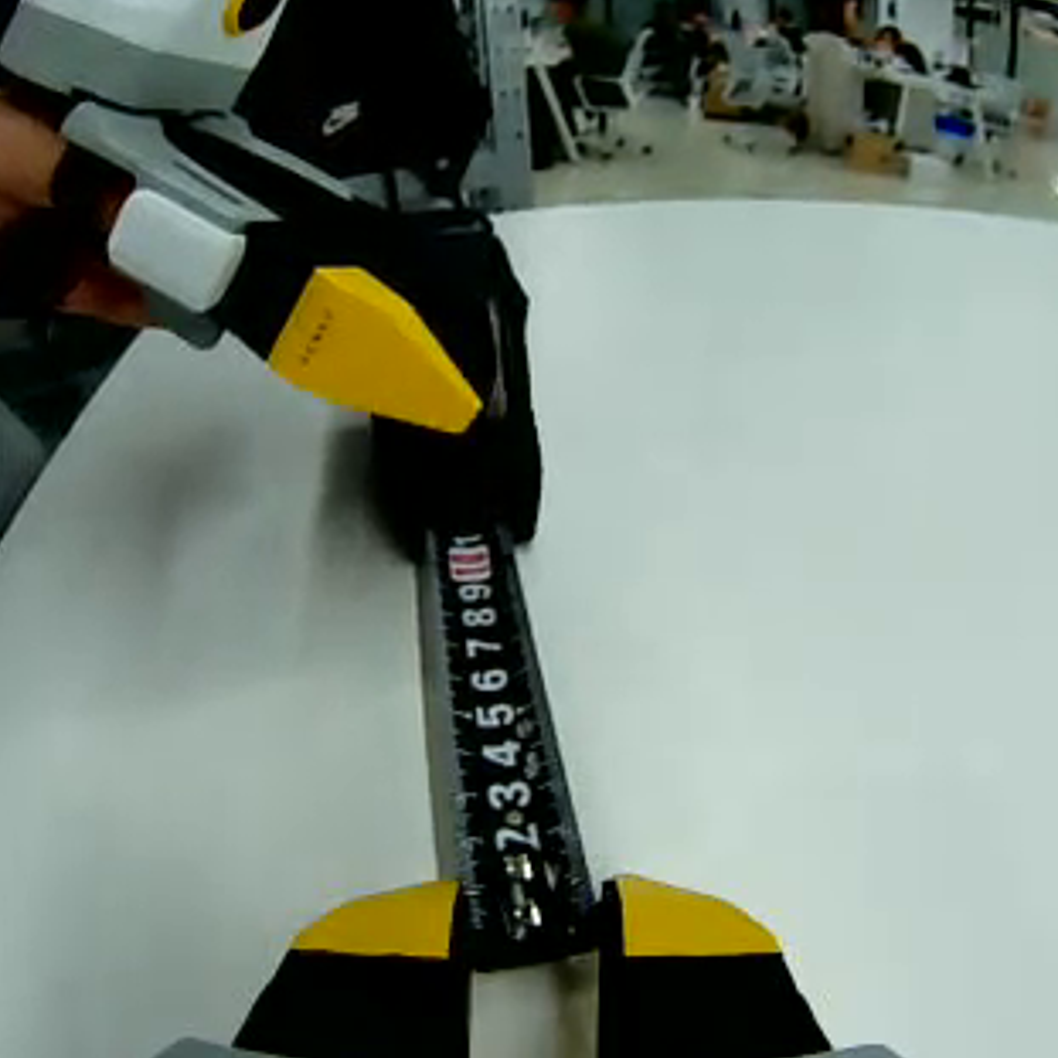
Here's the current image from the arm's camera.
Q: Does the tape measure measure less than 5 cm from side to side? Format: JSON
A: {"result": true}
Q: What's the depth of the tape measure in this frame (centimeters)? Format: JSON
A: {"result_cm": 11.5}
